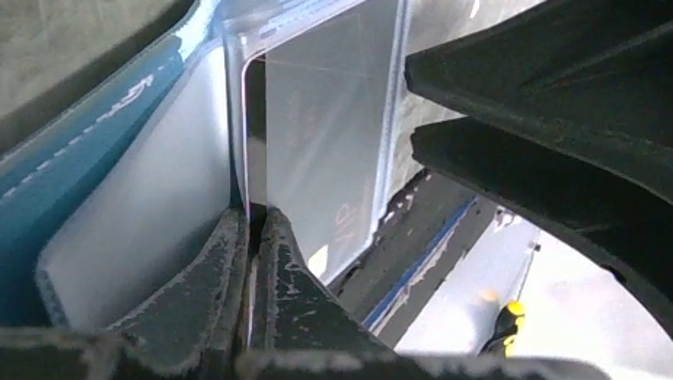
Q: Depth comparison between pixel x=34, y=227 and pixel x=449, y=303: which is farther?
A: pixel x=449, y=303
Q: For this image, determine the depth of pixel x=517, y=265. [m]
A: 0.796 m
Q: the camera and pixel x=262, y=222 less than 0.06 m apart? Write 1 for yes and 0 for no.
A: 0
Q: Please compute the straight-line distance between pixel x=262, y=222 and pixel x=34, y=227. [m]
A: 0.048 m
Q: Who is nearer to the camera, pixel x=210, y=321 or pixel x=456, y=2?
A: pixel x=210, y=321
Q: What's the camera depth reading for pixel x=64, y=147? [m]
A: 0.102 m
